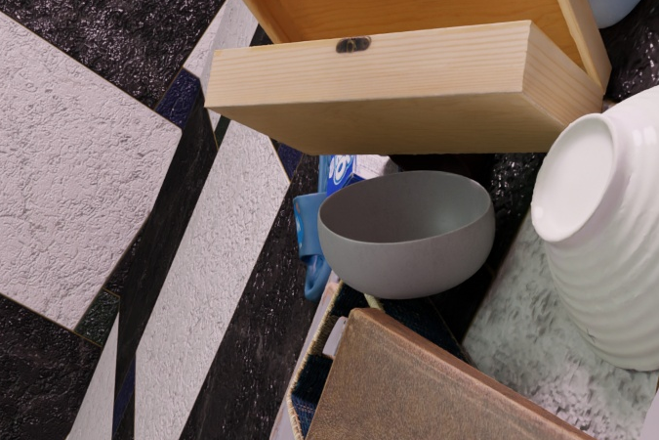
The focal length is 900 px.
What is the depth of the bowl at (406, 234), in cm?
68.2
